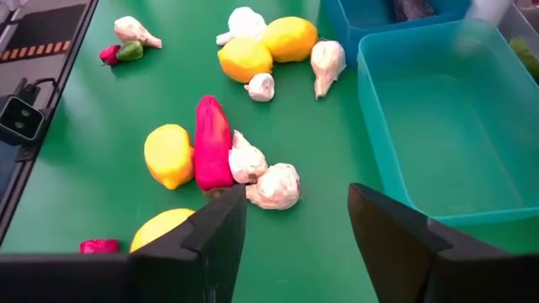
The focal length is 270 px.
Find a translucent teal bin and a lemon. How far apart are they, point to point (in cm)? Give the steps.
Translucent teal bin: pixel (450, 92), depth ≈ 29.9 cm
Lemon: pixel (244, 55), depth ≈ 31.6 cm
Difference in the image plane ≈ 23.3 cm
Depth difference = 31.6 - 29.9 = 1.7 cm
Distance = √(difference in the image plane² + depth difference²) = √(23.3² + 1.7²) = 23.4 cm
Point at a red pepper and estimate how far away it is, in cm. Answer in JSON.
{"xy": [96, 245], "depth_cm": 25.0}
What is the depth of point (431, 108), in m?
0.292
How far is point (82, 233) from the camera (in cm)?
28.1
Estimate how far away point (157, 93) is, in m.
0.364
